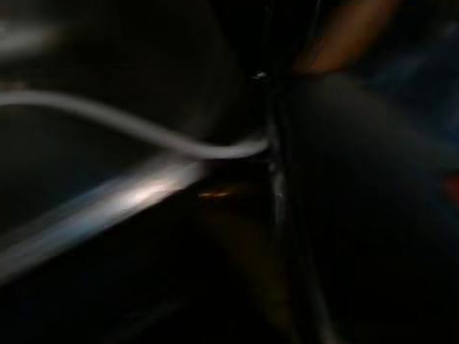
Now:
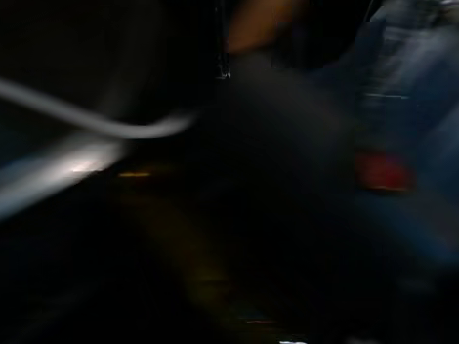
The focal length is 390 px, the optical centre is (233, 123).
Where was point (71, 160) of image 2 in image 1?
[156, 180]
